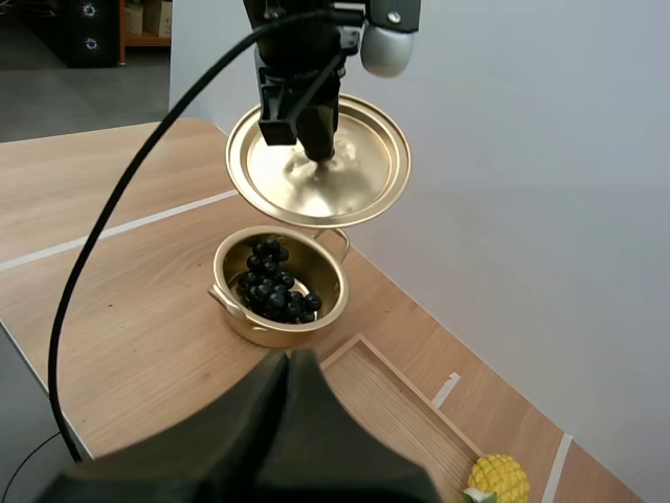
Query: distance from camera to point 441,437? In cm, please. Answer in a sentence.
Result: Point 441,437 sits 47.6 centimetres from the camera.
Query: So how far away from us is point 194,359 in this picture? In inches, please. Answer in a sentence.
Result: From where the picture was taken, point 194,359 is about 17.7 inches away.
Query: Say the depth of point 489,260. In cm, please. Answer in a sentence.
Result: The distance from the camera to point 489,260 is 53.8 centimetres.
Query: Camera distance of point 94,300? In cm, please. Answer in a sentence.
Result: Along the camera's viewing axis, point 94,300 is 45.7 centimetres out.
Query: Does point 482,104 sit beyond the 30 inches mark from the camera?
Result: no
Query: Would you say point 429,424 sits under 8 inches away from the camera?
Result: no
